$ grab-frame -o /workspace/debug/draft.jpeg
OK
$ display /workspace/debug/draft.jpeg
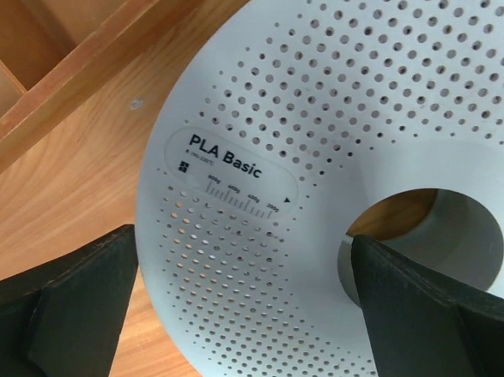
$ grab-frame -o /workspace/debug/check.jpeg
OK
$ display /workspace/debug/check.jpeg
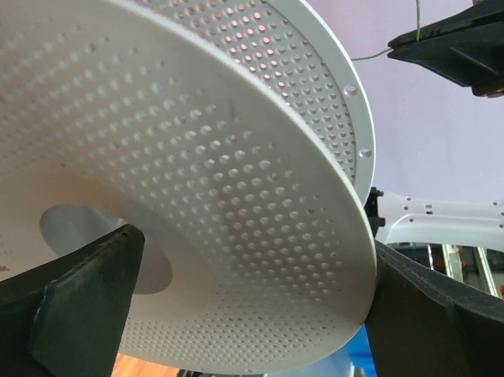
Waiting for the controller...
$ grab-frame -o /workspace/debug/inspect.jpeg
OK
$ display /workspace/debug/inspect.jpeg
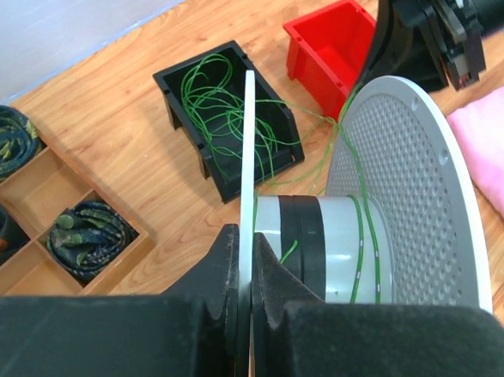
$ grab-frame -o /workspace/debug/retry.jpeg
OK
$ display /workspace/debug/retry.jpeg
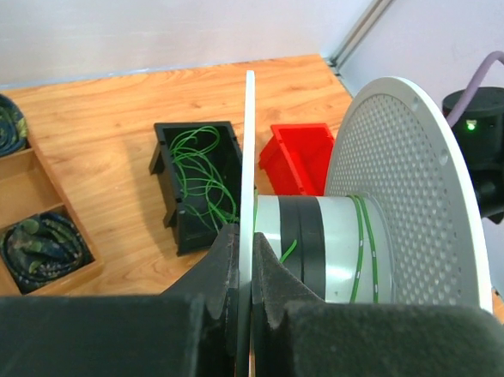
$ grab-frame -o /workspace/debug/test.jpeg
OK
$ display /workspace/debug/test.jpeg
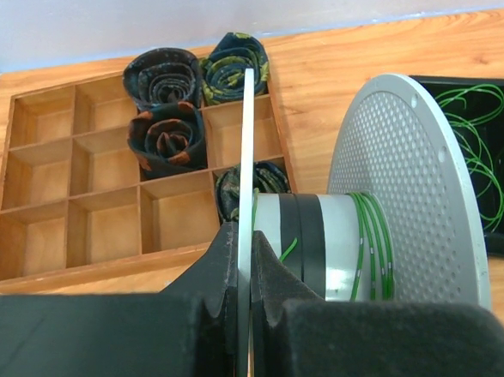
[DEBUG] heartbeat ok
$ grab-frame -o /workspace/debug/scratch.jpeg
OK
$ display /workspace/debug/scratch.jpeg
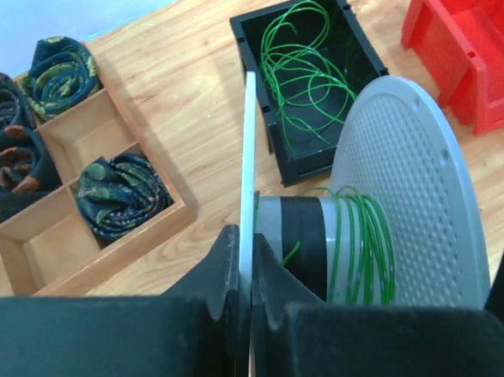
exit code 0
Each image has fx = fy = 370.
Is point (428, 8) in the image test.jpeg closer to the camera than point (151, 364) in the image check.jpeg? No.
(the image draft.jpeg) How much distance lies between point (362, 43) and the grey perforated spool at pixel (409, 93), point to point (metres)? Approximately 0.020 m.
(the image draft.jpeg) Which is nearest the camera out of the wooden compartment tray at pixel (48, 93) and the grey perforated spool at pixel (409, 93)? The grey perforated spool.
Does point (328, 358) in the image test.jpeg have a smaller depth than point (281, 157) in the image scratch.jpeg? Yes.
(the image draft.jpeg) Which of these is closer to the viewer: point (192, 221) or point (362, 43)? Point (362, 43).
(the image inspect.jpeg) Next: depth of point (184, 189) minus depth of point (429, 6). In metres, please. Approximately 0.270 m.
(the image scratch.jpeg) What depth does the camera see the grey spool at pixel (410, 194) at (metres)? Approximately 0.141 m.
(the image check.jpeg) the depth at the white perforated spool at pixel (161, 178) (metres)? Approximately 0.103 m.
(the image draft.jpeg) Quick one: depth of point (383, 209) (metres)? Approximately 0.189 m.
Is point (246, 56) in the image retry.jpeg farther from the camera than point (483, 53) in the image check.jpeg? Yes.
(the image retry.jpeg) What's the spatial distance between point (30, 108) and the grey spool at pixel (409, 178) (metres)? Approximately 0.563 m.
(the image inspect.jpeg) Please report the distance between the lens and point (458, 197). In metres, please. Approximately 0.108 m.
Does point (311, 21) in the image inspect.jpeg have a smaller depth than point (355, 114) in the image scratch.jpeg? No.
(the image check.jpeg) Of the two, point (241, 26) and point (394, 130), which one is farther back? Point (394, 130).
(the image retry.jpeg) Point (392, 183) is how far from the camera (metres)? Approximately 0.151 m.
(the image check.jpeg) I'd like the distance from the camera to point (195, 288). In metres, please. Approximately 0.133 m.
